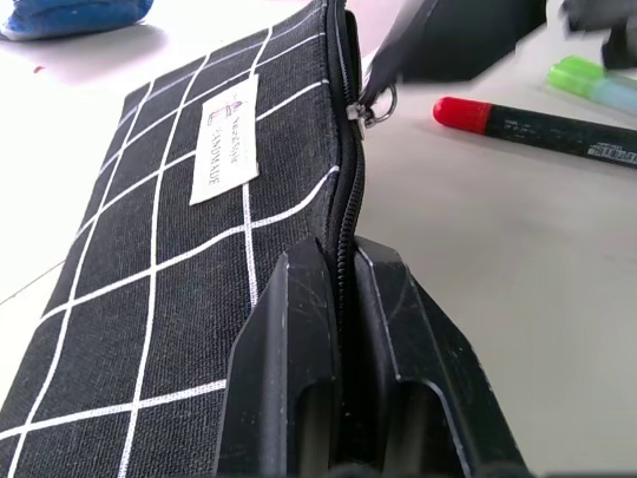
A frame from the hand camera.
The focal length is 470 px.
depth check: the point at [5, 312] beyond the point at [111, 66]? Write 1 for yes and 0 for no.
0
depth check: the point at [33, 340] beyond the point at [354, 217]? Write 1 for yes and 0 for no.
1
depth check: the point at [340, 44] beyond the point at [182, 378]? Write 1 for yes and 0 for no.
1
In this picture, how far from the camera is the point at [564, 442]?
138 millimetres
how far is it the point at [182, 378] to the point at [5, 312]
110 millimetres
